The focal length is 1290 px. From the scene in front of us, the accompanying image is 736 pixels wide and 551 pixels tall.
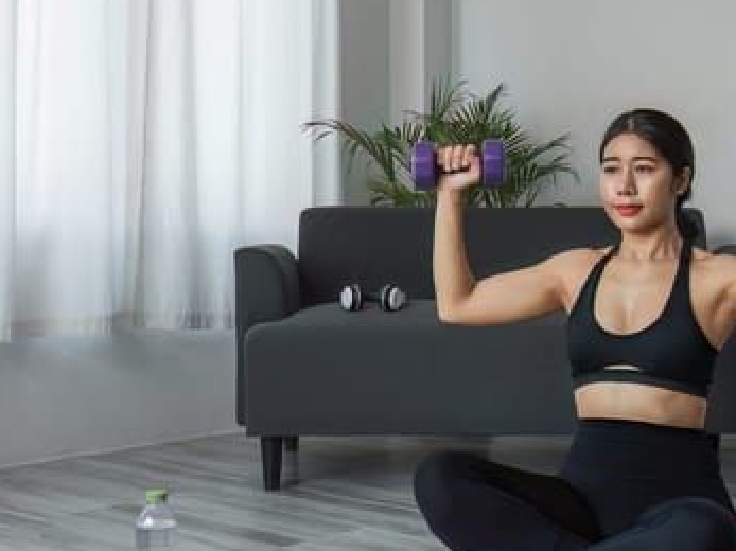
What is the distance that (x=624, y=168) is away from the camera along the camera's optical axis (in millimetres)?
2185

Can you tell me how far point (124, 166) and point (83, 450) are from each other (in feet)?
2.87

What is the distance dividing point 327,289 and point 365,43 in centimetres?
139

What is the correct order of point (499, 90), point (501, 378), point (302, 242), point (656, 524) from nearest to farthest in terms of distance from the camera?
point (656, 524)
point (501, 378)
point (302, 242)
point (499, 90)

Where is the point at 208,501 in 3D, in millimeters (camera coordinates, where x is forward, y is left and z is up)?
(3224, 394, -561)

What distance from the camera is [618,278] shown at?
226 centimetres

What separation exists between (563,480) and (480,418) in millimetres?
1031

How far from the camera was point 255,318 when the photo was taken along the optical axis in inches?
137

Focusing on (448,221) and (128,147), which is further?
(128,147)

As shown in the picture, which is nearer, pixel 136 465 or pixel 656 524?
pixel 656 524

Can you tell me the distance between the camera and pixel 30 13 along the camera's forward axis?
146 inches

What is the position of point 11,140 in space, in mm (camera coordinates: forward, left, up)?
(3606, 976, 369)

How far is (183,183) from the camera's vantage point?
162 inches

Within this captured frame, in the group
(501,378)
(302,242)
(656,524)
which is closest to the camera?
(656,524)

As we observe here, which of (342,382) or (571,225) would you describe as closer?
(342,382)

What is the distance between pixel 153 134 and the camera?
408 cm

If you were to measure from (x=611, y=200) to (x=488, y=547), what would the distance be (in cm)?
63

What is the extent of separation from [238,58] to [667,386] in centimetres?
251

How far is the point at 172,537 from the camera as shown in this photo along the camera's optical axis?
2.61m

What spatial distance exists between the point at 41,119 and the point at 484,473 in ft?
6.83

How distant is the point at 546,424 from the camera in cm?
325

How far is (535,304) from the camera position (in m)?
2.37

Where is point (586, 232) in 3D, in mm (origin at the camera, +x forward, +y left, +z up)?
(3906, -665, 133)
